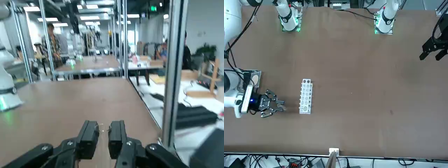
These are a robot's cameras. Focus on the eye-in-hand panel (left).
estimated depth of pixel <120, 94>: 116.1 centimeters
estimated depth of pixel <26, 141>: 63.9 centimeters
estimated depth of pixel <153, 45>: 293.3 centimeters
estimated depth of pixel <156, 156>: 8.6 centimeters
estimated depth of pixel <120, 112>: 86.0 centimeters
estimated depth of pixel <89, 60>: 357.5 centimeters
